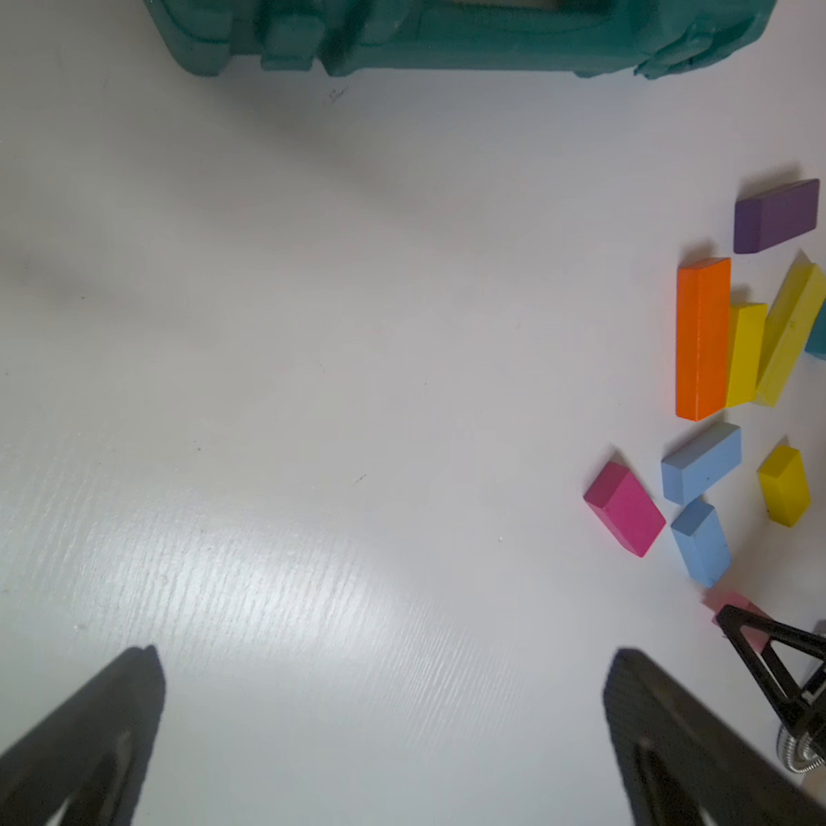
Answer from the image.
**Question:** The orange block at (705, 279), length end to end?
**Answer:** 3.6 inches

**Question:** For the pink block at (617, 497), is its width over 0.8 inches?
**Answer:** yes

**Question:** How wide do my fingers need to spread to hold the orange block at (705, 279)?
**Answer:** 1.2 inches

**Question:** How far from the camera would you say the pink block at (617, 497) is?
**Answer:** 10.8 inches

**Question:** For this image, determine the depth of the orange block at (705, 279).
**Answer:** 10.4 inches

